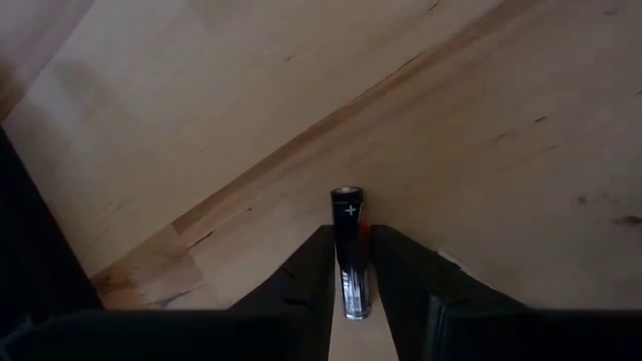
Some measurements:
How big is the sideways gap from the hand to the dark battery, and which way, in cm?
left 0.2 cm
